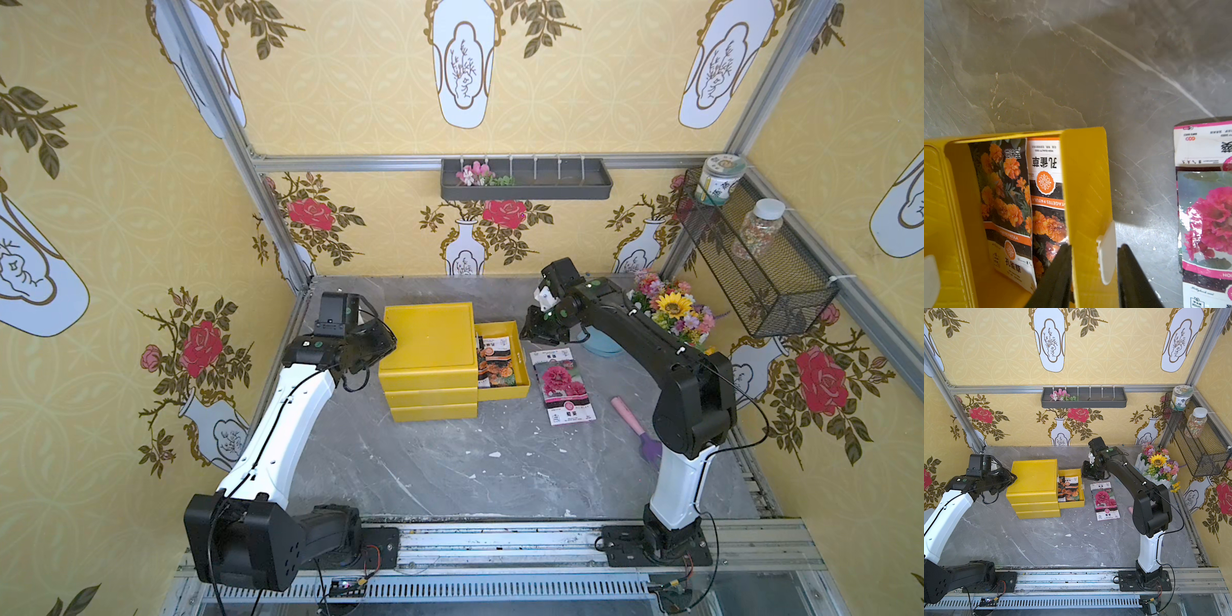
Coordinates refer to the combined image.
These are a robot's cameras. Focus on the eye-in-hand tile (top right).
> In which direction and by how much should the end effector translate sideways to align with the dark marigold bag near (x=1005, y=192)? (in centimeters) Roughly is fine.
That's 10 centimeters to the left.
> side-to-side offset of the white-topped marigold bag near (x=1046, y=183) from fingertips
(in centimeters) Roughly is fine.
I'd say 5 centimeters to the left.
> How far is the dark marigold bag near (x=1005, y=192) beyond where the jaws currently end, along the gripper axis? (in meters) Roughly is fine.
0.11 meters.
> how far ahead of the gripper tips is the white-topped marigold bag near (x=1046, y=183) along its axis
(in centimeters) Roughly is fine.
The white-topped marigold bag near (x=1046, y=183) is 9 centimeters ahead.
